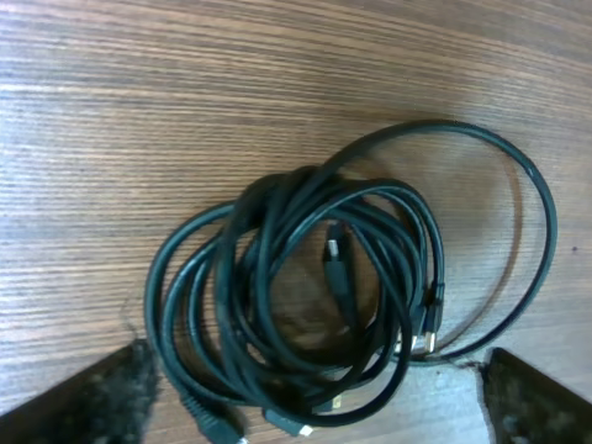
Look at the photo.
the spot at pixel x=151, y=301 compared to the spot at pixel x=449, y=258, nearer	The spot at pixel x=151, y=301
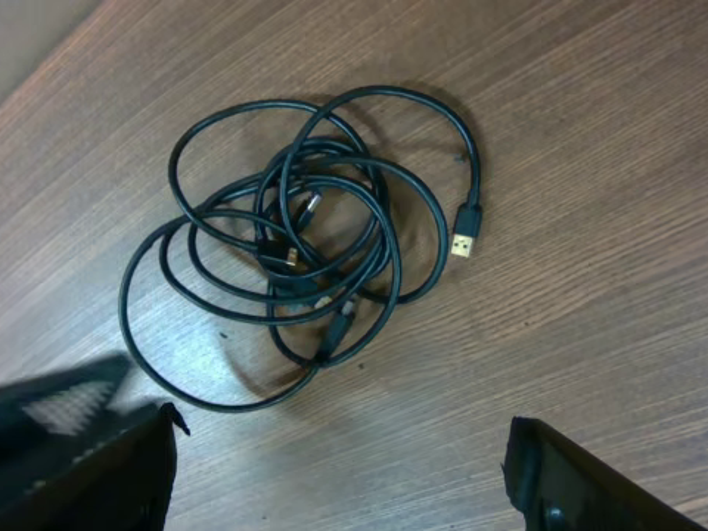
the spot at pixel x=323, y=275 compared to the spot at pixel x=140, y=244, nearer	The spot at pixel x=323, y=275
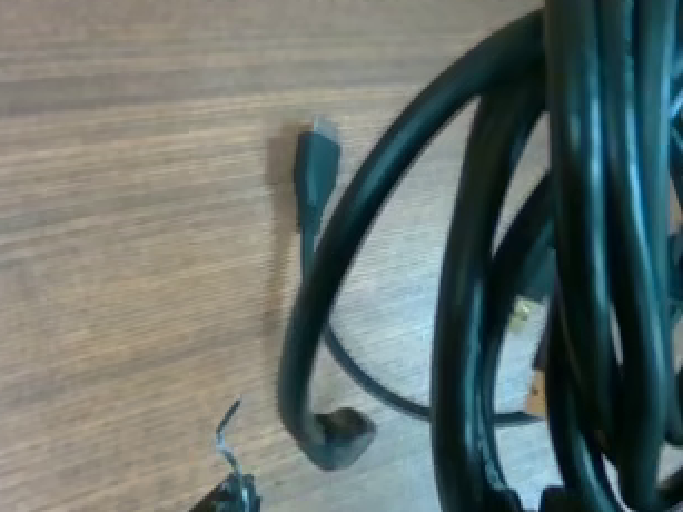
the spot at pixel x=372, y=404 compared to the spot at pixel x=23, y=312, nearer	The spot at pixel x=23, y=312
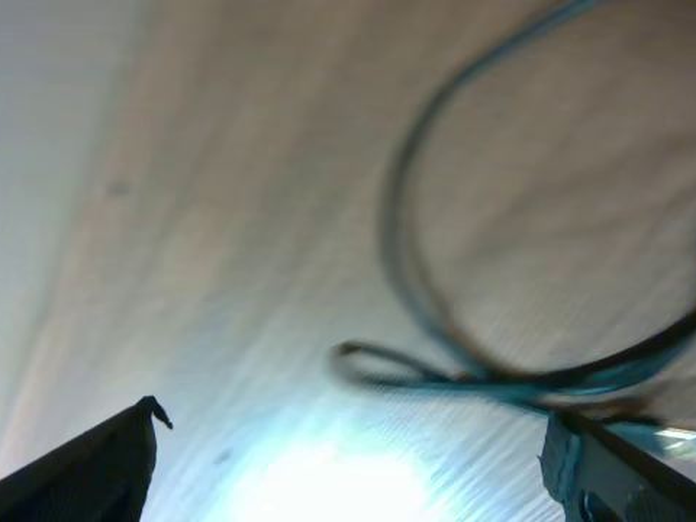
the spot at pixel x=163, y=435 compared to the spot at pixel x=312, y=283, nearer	The spot at pixel x=312, y=283
